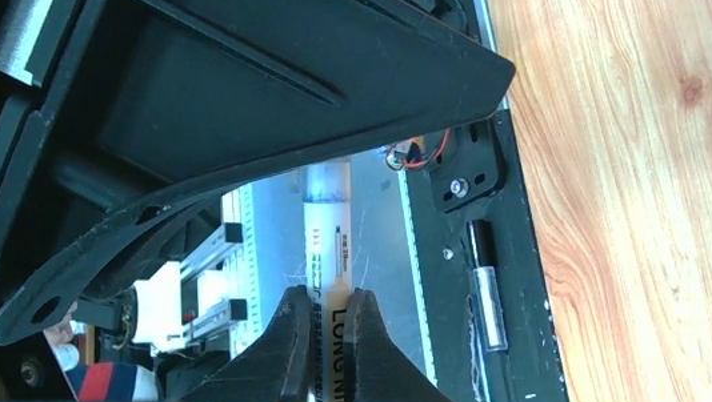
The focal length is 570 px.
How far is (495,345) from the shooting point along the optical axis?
0.38 m

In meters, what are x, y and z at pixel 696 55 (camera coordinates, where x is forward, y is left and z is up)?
(0.287, -0.171, 0.073)

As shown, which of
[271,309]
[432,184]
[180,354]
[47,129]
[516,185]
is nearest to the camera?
[47,129]

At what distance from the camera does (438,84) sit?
0.400ft

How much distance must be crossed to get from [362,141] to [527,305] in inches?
11.00

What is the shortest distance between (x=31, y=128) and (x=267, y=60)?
47mm

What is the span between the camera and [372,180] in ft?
1.75

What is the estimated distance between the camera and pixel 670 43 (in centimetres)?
29.9

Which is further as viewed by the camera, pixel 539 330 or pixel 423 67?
pixel 539 330

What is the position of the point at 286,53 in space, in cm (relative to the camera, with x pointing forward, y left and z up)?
(12.1, 1.5, 3.1)

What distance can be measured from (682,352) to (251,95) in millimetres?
261

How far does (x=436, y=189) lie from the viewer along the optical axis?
444mm

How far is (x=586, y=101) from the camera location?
13.45 inches

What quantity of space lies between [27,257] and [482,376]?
0.34 meters

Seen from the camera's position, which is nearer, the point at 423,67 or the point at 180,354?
the point at 423,67

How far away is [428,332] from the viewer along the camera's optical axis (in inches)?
17.52

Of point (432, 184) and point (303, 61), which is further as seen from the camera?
point (432, 184)

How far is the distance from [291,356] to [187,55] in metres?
0.07

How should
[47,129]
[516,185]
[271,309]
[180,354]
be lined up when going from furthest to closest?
[180,354] → [271,309] → [516,185] → [47,129]

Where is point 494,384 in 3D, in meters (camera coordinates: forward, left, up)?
(0.383, -0.094, -0.125)

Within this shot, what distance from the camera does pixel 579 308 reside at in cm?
33.3

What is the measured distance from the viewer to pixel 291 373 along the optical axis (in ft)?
0.29

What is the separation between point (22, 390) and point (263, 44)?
0.389 ft
